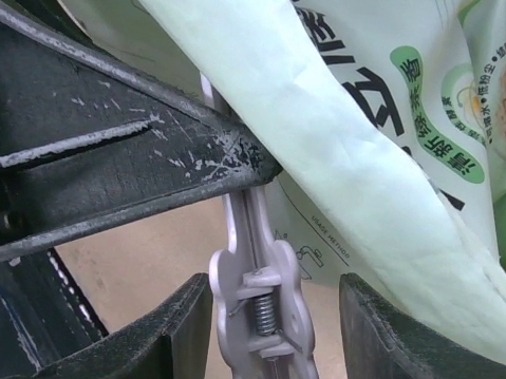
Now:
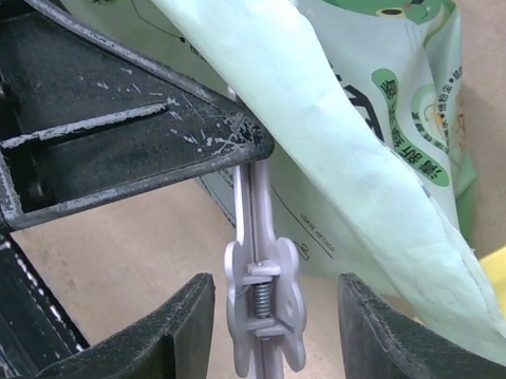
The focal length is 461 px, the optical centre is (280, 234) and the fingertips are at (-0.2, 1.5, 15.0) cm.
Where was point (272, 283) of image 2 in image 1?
[274, 295]
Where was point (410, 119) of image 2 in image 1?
[439, 105]
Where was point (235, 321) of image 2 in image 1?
[227, 343]
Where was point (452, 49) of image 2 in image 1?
[496, 22]
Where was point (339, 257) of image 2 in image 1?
[354, 264]
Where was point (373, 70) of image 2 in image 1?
[392, 48]
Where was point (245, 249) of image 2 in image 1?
[240, 256]
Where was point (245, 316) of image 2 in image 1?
[246, 334]
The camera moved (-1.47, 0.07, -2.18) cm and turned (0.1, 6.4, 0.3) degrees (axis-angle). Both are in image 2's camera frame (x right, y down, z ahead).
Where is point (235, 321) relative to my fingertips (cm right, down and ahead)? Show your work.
Same point in image 1: (227, 343)
Lens distortion: small
With the camera's turn undone = (227, 343) rotated by (-0.1, -6.4, -0.3) degrees = (174, 346)
Disparity in x = 174 − 235 = -61 px
Pixels from centre = 174 − 280 = -106 px
Depth = (focal length × move right − pixels from centre × move ahead) ÷ disparity = (461 × (-1.47) − (-106) × (-2.18)) ÷ (-61) = (-677.67 − 231.08) ÷ (-61) = -908.75 ÷ (-61) = 14.9 cm
Right of the camera = (x − centre x) × depth ÷ focal length = (235 − 280) × 14.9 ÷ 461 = -1.5 cm
Down from the camera = (y − centre y) × depth ÷ focal length = (321 − 234) × 14.9 ÷ 461 = 2.8 cm
From the fingertips = (right, down, depth) − fingertips = (-1.5, 2.8, 14.9) − (-0.2, 1.5, 15.0) = (-1.3, 1.3, -0.1) cm
If I closed now, would that point be between the fingertips? yes
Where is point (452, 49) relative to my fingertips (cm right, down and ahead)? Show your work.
Same point in image 1: (496, 22)
Lens distortion: small
With the camera's turn undone = (496, 22) rotated by (-0.1, -6.4, -0.3) degrees = (435, 31)
Disparity in y = 31 − 49 = -18 px
Pixels from centre = 31 − 234 = -203 px
Depth = (focal length × move down − pixels from centre × move ahead) ÷ disparity = (461 × 0.07 − (-203) × (-2.18)) ÷ (-18) = (32.27 − 442.54) ÷ (-18) = -410.27 ÷ (-18) = 22.8 cm
Right of the camera ≈ 8.6 cm
Down from the camera ≈ -9.3 cm
From the fingertips = (right, down, depth) − fingertips = (8.6, -9.3, 22.8) − (-0.2, 1.5, 15.0) = (8.8, -10.8, 7.8) cm
If I closed now, would that point be between the fingertips? no
